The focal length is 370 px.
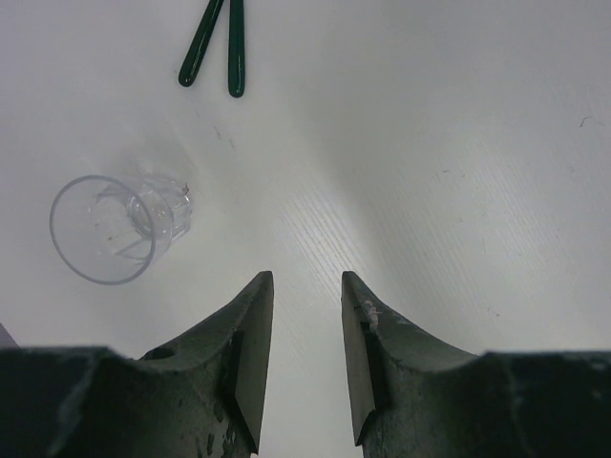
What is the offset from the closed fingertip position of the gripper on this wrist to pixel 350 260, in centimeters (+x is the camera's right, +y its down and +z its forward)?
(3.9, 1.1, 20.1)

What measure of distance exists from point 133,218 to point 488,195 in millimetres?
328

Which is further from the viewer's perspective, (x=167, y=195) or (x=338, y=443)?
(x=338, y=443)

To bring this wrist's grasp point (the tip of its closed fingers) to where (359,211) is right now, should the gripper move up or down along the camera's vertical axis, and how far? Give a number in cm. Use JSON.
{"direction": "up", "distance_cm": 3.5}

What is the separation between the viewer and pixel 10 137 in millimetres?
357

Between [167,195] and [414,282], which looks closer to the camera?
[167,195]

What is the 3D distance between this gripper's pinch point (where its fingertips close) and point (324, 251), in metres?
0.202

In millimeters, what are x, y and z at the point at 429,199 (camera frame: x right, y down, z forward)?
(104, -25, 330)

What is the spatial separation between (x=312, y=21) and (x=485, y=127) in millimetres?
169

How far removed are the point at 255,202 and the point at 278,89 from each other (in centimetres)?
10.3

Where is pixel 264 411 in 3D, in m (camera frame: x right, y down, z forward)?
(-0.050, 0.198, 0.399)

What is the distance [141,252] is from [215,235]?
67mm

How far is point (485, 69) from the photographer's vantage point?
11.84 inches

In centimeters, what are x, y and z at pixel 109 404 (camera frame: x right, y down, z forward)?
(-1.9, 1.6, 3.4)

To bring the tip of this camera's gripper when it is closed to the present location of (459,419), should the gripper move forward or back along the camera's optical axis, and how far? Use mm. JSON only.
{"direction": "back", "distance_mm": 109}

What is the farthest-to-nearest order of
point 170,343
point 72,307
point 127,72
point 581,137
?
point 72,307 > point 127,72 > point 581,137 > point 170,343

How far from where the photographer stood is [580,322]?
0.339 meters

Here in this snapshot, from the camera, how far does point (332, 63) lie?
0.312 metres

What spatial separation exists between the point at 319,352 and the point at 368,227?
0.453ft

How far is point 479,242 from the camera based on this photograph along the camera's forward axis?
13.11 inches

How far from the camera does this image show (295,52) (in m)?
0.314

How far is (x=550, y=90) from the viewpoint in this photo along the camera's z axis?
29.9 centimetres

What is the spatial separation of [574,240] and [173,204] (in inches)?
13.82

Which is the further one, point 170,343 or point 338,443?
point 338,443

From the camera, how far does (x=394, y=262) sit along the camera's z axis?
13.62 inches

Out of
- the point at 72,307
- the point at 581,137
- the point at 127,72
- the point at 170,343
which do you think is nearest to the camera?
the point at 170,343

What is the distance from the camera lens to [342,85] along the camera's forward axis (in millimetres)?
316
